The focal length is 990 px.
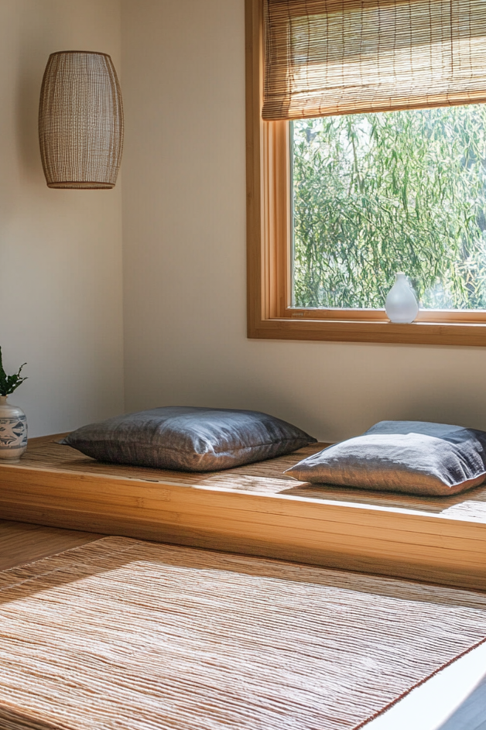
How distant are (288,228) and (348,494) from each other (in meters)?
1.52

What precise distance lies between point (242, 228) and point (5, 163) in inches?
41.0

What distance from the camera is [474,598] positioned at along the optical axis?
271 centimetres

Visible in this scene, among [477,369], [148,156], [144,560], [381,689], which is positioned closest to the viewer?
[381,689]

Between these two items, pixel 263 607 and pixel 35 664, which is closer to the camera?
pixel 35 664

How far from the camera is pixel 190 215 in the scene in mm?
4424

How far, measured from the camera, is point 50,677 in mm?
2181

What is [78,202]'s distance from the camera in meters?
4.40

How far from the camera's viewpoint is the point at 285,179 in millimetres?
4269

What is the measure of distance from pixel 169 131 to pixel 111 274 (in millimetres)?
719

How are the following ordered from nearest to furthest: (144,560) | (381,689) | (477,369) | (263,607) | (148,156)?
(381,689) < (263,607) < (144,560) < (477,369) < (148,156)

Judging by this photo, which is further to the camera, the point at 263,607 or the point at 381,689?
the point at 263,607

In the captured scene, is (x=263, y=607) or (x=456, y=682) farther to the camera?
(x=263, y=607)

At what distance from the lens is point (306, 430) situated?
422 cm

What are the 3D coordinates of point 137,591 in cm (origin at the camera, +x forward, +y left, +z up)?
(281, 30, -63)

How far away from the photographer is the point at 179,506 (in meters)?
3.30

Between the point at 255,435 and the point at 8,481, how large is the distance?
3.05ft

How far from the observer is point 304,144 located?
13.9ft

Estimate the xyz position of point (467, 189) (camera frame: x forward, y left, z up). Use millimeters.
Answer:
(3908, -895, 699)

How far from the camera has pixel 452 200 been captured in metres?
3.94

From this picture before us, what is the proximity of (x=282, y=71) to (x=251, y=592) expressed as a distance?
2341 millimetres

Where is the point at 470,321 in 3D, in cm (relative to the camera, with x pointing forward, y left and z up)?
(392, -90, 17)

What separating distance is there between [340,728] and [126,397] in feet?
9.61
